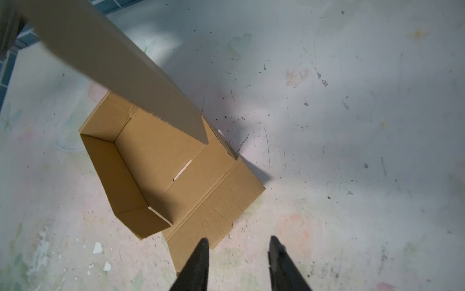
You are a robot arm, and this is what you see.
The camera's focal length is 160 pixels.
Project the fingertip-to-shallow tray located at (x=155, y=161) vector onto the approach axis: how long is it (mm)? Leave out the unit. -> 165
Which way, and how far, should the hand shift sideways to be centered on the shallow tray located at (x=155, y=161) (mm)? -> 129 left
